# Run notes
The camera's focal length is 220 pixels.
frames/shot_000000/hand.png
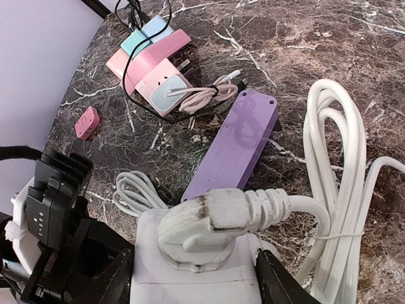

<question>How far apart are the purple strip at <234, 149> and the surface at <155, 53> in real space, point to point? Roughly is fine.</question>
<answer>0.17 m</answer>
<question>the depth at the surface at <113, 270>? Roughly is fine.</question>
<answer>0.07 m</answer>
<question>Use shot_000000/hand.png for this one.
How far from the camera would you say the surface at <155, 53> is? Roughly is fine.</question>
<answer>0.27 m</answer>
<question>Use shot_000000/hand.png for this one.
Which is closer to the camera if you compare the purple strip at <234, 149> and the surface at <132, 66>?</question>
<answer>The purple strip at <234, 149></answer>
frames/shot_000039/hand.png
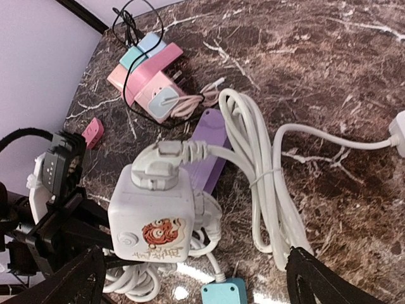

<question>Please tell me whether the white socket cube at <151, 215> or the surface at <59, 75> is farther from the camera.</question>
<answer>The surface at <59, 75></answer>
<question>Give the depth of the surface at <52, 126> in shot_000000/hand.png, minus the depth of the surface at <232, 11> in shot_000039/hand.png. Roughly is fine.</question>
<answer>0.17 m</answer>
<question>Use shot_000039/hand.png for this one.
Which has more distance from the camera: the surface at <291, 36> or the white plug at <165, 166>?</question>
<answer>The surface at <291, 36></answer>
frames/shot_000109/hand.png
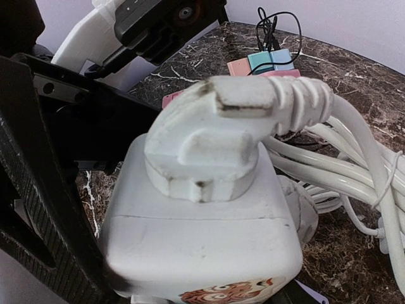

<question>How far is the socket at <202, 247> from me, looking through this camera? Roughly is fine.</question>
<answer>0.05 m</answer>
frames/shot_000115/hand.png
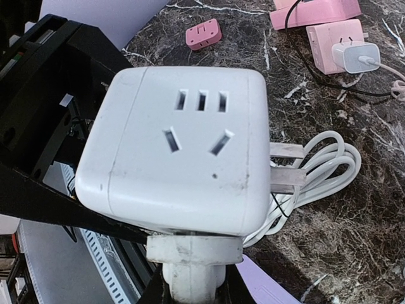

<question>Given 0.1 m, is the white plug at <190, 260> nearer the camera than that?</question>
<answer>Yep</answer>
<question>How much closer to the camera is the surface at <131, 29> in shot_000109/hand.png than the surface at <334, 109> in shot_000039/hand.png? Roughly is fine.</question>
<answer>0.16 m</answer>
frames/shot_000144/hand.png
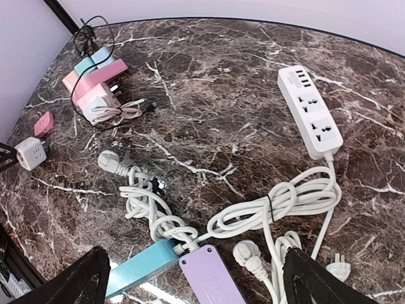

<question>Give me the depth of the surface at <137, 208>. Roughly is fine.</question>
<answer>0.29 m</answer>
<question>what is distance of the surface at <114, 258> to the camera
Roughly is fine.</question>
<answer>0.31 m</answer>
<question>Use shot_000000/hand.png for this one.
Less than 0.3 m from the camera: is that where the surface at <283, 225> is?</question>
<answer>Yep</answer>
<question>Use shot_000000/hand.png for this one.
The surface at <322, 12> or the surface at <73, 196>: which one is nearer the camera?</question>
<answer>The surface at <73, 196></answer>
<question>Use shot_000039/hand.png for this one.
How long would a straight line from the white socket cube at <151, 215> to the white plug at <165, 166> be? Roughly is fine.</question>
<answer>0.03 m</answer>
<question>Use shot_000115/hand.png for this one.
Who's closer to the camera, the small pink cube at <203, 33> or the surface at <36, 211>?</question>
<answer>The surface at <36, 211></answer>
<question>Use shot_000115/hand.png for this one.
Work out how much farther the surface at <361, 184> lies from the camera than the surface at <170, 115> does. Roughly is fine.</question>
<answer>0.13 m</answer>
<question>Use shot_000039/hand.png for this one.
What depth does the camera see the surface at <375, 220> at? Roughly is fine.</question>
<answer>0.19 m</answer>
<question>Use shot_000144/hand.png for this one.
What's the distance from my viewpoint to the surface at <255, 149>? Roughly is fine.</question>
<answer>0.32 m</answer>
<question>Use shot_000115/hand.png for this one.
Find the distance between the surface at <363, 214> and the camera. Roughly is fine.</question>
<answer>0.19 m</answer>
